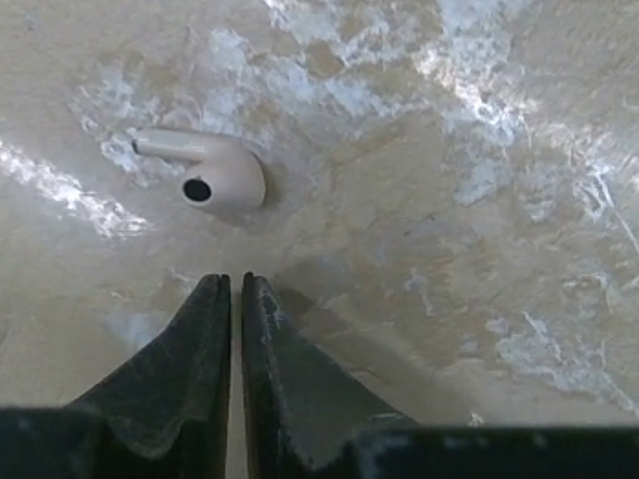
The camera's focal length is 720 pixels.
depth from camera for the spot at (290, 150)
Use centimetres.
15.3 centimetres
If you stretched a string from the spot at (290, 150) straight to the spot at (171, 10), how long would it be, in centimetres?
4.1 centimetres
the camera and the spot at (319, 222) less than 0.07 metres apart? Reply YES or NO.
NO
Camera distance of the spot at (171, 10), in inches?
6.0 inches
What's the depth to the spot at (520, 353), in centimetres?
15.2 centimetres
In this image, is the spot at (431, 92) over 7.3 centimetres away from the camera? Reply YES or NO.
YES
